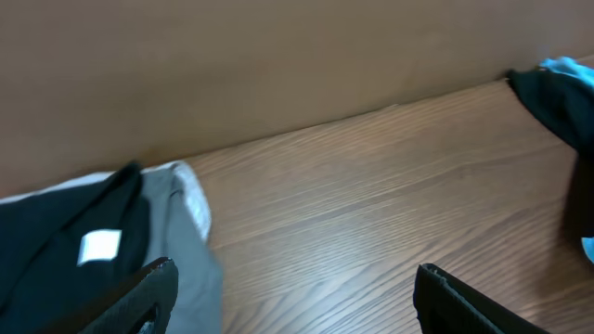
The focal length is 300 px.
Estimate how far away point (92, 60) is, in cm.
30.9
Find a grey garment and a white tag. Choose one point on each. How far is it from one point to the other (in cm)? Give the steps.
Grey garment: at (176, 242), depth ~ 34.7 cm
White tag: at (99, 242), depth ~ 27.4 cm
Offset across the image ~ 4.5 cm
Depth offset = 34.7 - 27.4 = 7.3 cm
Distance = sqrt(offset across the image**2 + depth offset**2) = sqrt(4.5**2 + 7.3**2) = 8.6 cm
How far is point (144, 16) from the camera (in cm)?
29.0
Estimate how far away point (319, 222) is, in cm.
45.9
